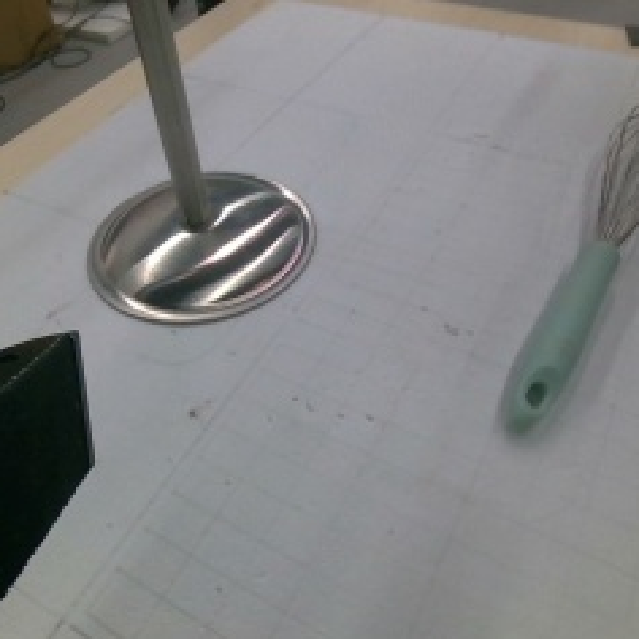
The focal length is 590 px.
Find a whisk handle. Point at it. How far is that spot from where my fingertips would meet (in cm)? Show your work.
Where the fingertips would meet: at (361, 364), depth ≈ 11.4 cm
Whisk handle: at (540, 372), depth ≈ 28.1 cm
Forward = object depth - fingertip depth = 28.1 - 11.4 = 16.7 cm
Right of the fingertips ≈ 10.0 cm
Down from the fingertips ≈ 1.5 cm
Straight-line distance = sqrt(forward^2 + right^2 + down^2) = sqrt(16.7^2 + 10.0^2 + 1.5^2) = 19.5 cm
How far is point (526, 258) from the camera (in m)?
0.36
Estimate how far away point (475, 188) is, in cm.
41.0
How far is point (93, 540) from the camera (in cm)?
26.0
